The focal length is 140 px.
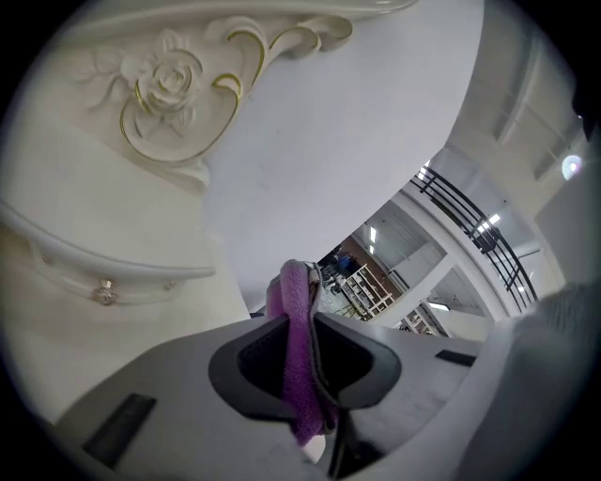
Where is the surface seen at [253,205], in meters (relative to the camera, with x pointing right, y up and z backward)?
(-0.102, 0.077, -0.290)

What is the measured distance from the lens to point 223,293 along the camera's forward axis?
0.736ft

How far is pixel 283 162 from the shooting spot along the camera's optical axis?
255 mm

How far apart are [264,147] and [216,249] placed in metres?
0.23

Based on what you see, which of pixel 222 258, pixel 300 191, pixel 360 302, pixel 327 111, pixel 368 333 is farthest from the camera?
pixel 360 302

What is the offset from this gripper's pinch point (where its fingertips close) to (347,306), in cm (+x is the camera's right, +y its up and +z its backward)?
(135.3, -184.5, -363.0)

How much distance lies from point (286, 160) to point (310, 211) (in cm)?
18.3

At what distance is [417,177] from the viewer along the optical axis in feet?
7.93

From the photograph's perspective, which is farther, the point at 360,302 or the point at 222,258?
the point at 360,302

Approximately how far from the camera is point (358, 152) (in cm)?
32.5

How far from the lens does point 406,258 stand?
3.15 m

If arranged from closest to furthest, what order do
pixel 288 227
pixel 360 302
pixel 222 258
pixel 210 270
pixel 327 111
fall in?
pixel 210 270 < pixel 327 111 < pixel 222 258 < pixel 288 227 < pixel 360 302

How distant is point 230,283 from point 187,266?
16.8 centimetres

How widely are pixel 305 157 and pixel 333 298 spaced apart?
4090 millimetres

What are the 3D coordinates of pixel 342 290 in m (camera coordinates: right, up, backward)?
(1.223, -1.467, -3.929)

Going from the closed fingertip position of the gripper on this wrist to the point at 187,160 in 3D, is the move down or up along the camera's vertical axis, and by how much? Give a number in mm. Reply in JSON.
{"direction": "up", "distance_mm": 152}

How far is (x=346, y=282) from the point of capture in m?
4.07

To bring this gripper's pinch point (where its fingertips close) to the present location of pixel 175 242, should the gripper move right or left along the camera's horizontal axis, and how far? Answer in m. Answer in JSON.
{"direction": "left", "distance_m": 0.128}

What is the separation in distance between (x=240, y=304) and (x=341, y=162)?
15.57 inches

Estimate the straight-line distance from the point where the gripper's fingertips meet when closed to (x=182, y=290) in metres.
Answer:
0.19

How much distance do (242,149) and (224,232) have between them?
182 mm

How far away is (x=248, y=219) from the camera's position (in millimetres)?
311

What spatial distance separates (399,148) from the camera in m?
0.39

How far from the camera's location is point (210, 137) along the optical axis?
5.13 inches

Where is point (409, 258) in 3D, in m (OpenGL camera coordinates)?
(2.689, -0.443, -2.961)

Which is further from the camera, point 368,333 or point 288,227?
point 288,227

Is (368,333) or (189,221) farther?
(189,221)
